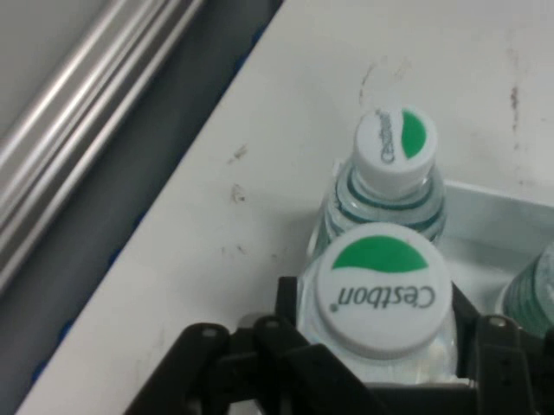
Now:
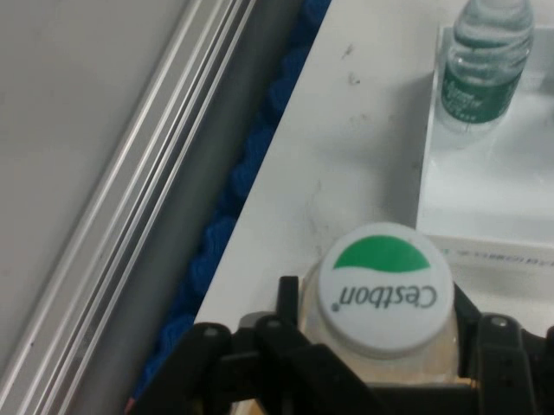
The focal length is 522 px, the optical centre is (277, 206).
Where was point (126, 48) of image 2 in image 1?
out of view
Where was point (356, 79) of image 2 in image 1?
[240, 194]
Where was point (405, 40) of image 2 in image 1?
[312, 152]
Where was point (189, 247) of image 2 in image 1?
[36, 348]
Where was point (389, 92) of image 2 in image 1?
[279, 220]
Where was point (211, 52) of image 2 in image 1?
[89, 114]
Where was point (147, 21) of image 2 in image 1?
[5, 67]
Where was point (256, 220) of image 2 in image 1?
[65, 376]
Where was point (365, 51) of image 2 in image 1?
[260, 157]
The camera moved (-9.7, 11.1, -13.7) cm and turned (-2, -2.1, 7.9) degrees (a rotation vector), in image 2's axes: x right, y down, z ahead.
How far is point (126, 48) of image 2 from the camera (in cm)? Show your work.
Same point in image 1: out of view, so can't triangulate
Depth by eye ≈ 61.9 cm
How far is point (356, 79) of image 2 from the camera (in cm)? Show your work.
Same point in image 1: (240, 194)
Lens distortion: small
Without the rotation = (240, 194) rotated by (2, 2.1, -7.9) degrees = (257, 180)
Disparity in y = 180 − 79 = 101 px
Pixels from centre = 180 − 206 = -26 px
Depth = (focal length × move down − pixels from centre × move ahead) ÷ disparity = (522 × 11.1 − (-26) × (-13.7)) ÷ 101 = (5794.2 − 356.2) ÷ 101 = 5438 ÷ 101 = 53.8 cm
